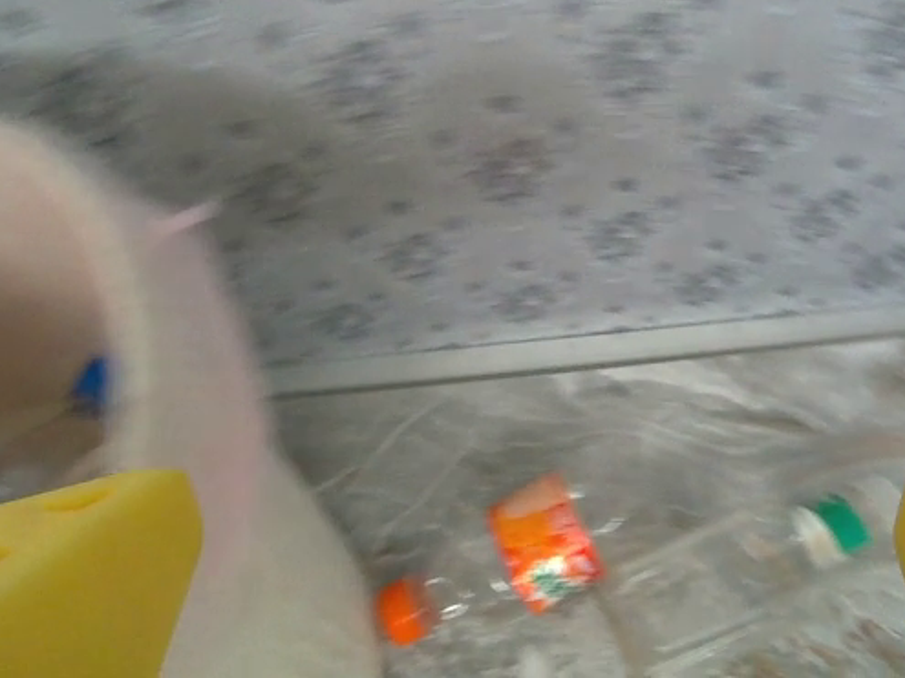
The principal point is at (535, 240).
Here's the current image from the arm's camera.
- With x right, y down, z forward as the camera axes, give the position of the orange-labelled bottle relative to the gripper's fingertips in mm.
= (2, 115, 263)
